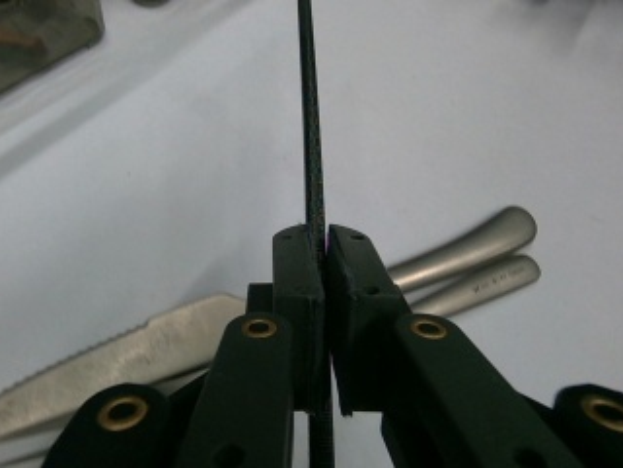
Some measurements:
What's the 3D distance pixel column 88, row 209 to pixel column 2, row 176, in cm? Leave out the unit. 3.4
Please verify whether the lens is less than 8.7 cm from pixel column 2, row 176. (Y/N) N
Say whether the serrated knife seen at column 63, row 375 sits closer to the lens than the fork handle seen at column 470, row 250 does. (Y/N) Y
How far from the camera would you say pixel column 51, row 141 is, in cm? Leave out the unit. 15.7
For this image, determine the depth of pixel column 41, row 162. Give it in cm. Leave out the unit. 15.2
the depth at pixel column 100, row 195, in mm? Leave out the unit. 151
